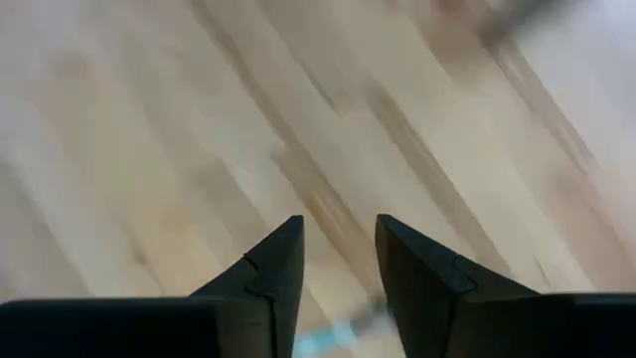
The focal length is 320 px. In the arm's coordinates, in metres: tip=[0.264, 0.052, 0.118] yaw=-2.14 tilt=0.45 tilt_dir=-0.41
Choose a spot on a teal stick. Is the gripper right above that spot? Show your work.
Teal stick: at (333, 337)
Going straight down, the gripper lands at: (343, 218)
Gap right in the picture ≈ -0.007 m
Gap up in the picture ≈ -0.088 m
Picture right, in the arm's axes = (cos(yaw), sin(yaw)) = (cos(-2.14), sin(-2.14)) = (-0.539, -0.842)
Picture up, in the arm's axes = (-sin(yaw), cos(yaw)) = (0.842, -0.539)
Move = gap right · picture right + gap up · picture up = -0.007 · (-0.539, -0.842) + (-0.088) · (0.842, -0.539) = (-0.070, 0.053) m
Target = tip + move = (0.264, 0.052) + (-0.070, 0.053) = (0.194, 0.105) m
Length of the move = √((-0.070)² + 0.053²) = 0.088 m
Lined up (within 0.02 m)? 0.088 ≥ 0.02, so no
